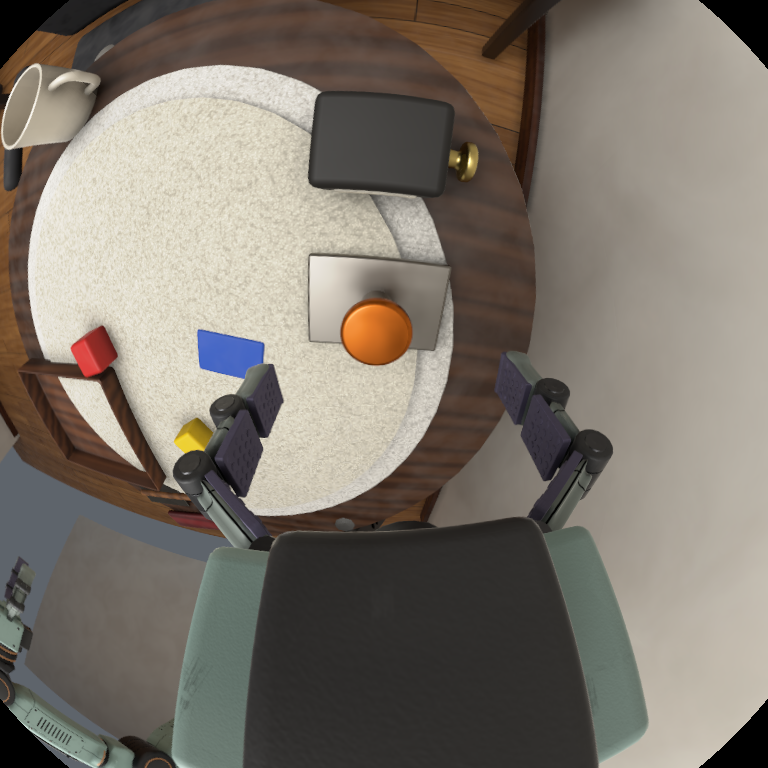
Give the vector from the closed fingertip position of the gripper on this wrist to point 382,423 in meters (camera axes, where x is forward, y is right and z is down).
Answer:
(0.225, -0.004, 0.052)

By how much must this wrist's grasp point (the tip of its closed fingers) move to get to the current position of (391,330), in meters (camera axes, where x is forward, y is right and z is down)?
(0.073, 0.003, -0.035)

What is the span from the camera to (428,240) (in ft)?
0.82

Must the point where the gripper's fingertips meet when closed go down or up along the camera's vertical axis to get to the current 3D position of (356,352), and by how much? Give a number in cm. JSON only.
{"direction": "up", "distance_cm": 2.0}

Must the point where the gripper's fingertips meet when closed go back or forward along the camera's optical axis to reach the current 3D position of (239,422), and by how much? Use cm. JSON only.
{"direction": "back", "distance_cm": 4.1}

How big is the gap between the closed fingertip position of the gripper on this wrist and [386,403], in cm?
20.9

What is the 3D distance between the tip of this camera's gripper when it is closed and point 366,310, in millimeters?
81

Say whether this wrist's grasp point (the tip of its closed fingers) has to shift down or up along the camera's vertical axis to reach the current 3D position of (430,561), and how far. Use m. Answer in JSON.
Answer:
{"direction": "down", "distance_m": 0.022}

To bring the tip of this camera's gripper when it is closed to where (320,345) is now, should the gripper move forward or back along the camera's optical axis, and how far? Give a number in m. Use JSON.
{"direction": "forward", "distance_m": 0.162}

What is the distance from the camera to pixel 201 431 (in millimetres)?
352

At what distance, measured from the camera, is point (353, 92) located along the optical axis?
0.418 feet

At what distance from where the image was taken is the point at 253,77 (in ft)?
0.48

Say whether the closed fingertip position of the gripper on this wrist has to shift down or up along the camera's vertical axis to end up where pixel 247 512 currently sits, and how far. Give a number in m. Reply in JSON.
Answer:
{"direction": "down", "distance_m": 0.038}

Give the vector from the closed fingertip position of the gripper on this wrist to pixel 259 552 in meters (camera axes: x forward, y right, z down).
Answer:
(-0.093, -0.026, 0.036)

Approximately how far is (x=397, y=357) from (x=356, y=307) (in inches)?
1.96

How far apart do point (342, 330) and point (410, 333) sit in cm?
4.9

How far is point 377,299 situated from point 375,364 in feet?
0.17

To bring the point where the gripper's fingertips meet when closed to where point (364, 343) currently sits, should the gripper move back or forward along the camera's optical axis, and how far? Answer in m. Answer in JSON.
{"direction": "forward", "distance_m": 0.079}

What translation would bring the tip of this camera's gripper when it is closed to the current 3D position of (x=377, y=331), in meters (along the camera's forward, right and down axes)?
(0.074, -0.007, -0.034)

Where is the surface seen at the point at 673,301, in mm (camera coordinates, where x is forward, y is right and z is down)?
(320, 486, -139)
